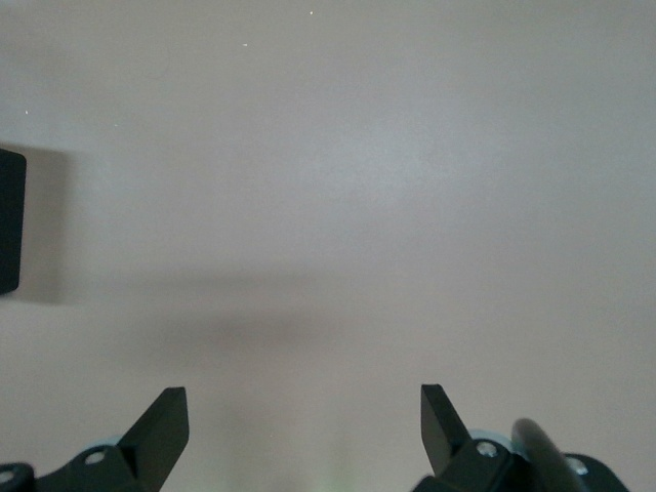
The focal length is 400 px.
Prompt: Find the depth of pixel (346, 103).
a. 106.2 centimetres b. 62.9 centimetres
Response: b. 62.9 centimetres

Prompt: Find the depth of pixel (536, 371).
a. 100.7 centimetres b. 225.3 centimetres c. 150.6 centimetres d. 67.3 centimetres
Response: d. 67.3 centimetres

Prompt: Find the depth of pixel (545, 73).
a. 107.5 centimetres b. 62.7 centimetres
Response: b. 62.7 centimetres

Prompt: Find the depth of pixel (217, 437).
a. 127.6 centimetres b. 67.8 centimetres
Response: b. 67.8 centimetres

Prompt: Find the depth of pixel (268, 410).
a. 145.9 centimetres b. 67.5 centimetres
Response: b. 67.5 centimetres

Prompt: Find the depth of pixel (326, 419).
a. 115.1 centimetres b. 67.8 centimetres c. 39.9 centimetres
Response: b. 67.8 centimetres

